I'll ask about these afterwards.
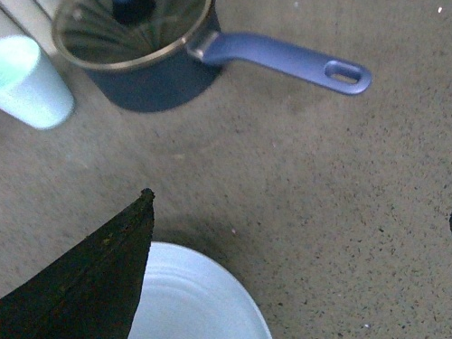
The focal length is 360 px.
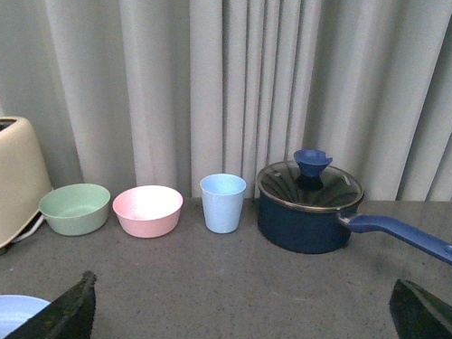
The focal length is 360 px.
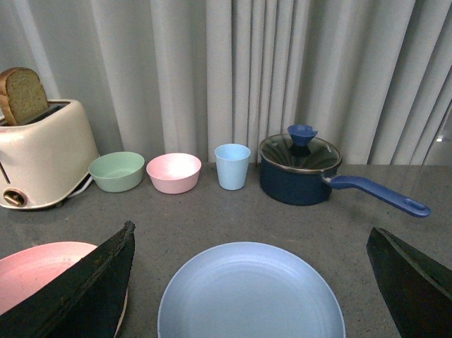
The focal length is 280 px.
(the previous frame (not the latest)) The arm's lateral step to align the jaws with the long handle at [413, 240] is 24.0 centimetres to the right.
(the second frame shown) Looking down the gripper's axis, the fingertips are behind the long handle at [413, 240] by 28.5 centimetres.
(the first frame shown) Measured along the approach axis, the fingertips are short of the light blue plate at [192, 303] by 9.9 centimetres.
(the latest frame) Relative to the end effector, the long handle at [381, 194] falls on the right.
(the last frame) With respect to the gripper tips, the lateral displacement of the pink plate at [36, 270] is 28.1 centimetres to the left.
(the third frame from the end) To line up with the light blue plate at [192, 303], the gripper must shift left.
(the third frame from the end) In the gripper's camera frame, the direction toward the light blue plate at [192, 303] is down.
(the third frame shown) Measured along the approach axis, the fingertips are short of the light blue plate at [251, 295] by 17.1 centimetres.
